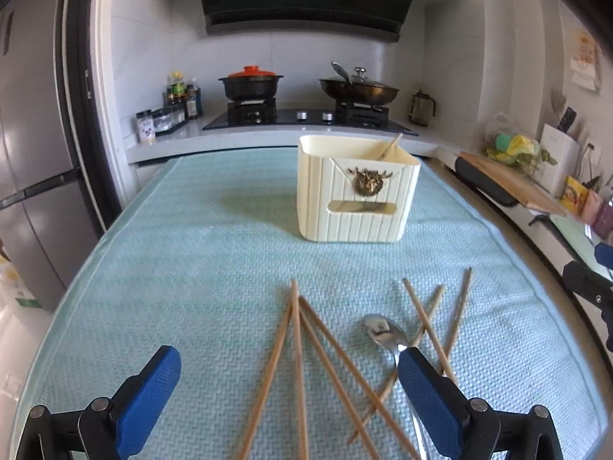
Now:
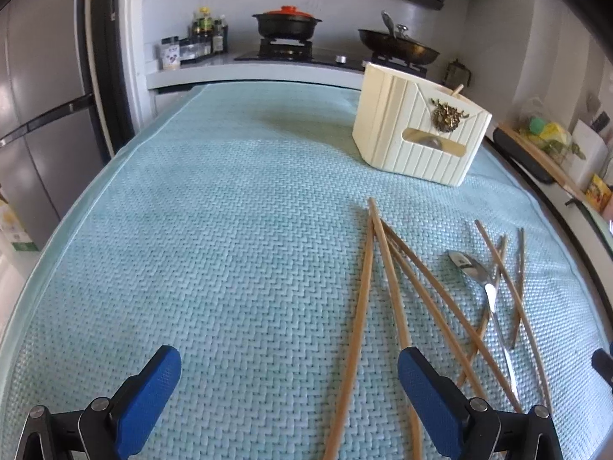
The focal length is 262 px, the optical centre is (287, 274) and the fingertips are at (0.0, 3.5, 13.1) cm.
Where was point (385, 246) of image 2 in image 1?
[297, 324]
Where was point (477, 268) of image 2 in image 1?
[393, 332]
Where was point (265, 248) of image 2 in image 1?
[203, 332]
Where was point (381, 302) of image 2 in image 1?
[287, 371]
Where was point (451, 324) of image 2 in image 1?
[354, 386]
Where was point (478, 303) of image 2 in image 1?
[388, 363]
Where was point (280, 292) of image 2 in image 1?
[209, 367]
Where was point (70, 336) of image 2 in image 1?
[73, 395]
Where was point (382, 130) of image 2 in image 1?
[309, 207]
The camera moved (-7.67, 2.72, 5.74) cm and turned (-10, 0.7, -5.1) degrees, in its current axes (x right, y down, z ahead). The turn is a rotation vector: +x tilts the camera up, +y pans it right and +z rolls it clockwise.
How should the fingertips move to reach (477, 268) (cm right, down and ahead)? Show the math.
In image 1: (393, 332)
Lens distortion: too large to triangulate
Depth: about 20.2 cm
Right of the camera: about 18.2 cm
Down from the camera: about -0.6 cm
Offset = (right, down, depth) - fingertips = (18.2, -0.6, 20.2) - (0.0, 3.5, 13.1) = (18.2, -4.1, 7.1) cm
Is that point where the fingertips would close? no
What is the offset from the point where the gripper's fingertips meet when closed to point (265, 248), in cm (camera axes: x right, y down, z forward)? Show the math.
In image 1: (203, 332)
Lens distortion: too large to triangulate
Depth: about 20.5 cm
Right of the camera = (x - centre x) * depth / focal length = (265 - 287) * 20.5 / 262 = -1.7 cm
Down from the camera = (y - centre y) * depth / focal length = (248 - 274) * 20.5 / 262 = -2.0 cm
Offset = (right, down, depth) - fingertips = (-1.7, -2.0, 20.5) - (0.0, 3.5, 13.1) = (-1.7, -5.5, 7.4) cm
Is that point where the fingertips would close? no
